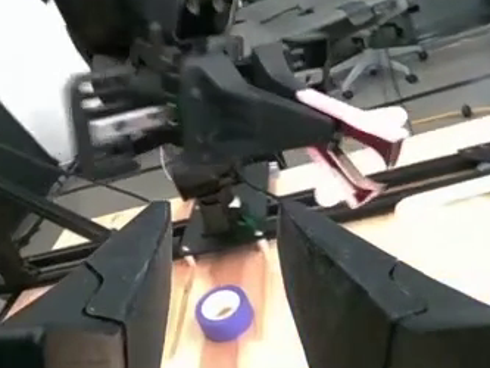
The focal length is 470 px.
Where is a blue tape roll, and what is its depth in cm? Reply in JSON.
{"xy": [224, 306], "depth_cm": 54.3}
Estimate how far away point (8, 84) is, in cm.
370.2
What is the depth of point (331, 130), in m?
0.214
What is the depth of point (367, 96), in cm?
325.7
